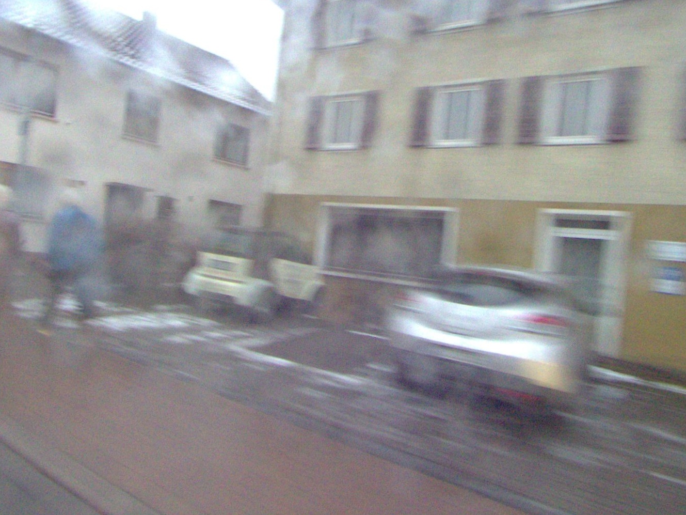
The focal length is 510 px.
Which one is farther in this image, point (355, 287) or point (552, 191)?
point (355, 287)

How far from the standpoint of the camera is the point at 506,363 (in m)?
4.46

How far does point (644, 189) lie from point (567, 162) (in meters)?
1.29

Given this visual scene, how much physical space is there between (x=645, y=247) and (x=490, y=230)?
2561mm

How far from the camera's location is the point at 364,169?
1139 cm

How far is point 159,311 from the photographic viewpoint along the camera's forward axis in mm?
8586

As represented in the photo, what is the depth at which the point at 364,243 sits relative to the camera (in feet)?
39.2

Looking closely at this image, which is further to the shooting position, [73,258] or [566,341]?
[73,258]

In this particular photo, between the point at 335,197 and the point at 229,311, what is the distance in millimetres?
4234

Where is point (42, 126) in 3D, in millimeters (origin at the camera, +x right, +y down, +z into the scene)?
(-8075, -3369, 13422)

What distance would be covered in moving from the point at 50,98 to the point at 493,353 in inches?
554

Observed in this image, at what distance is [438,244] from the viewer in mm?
10985

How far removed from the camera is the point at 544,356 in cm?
444

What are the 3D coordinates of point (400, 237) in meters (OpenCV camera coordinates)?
(1.28, -0.42, 11.49)

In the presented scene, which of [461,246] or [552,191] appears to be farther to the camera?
[461,246]

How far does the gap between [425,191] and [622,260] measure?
12.5 feet

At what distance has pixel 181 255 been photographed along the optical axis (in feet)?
32.7

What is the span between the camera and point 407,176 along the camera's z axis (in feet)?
35.5

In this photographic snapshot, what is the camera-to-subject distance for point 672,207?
8.34 metres

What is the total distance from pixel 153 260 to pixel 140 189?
21.8 ft

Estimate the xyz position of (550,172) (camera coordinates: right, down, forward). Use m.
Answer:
(3.75, -1.48, 9.32)

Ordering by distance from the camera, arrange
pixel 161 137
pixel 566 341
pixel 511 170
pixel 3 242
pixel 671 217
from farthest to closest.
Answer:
pixel 161 137 → pixel 511 170 → pixel 671 217 → pixel 3 242 → pixel 566 341

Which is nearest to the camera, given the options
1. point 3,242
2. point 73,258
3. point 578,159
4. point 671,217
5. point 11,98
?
point 3,242
